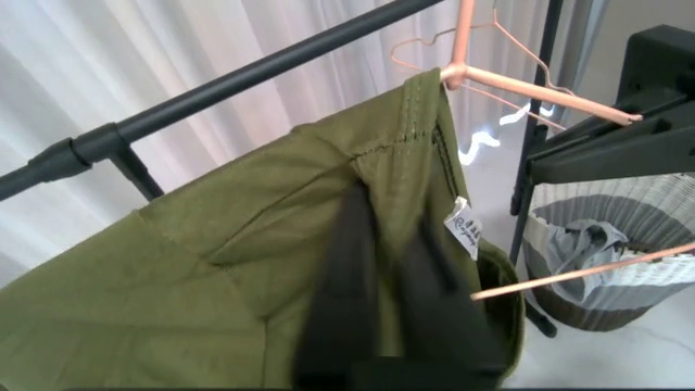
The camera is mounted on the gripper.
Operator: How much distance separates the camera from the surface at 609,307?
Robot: About 100.8 cm.
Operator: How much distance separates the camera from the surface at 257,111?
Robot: About 112.8 cm.
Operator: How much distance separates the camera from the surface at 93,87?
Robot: About 86.8 cm.
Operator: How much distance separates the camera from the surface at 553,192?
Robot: About 111.9 cm.
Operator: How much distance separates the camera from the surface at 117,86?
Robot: About 89.3 cm.
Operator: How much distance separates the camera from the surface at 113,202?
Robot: About 105.8 cm.
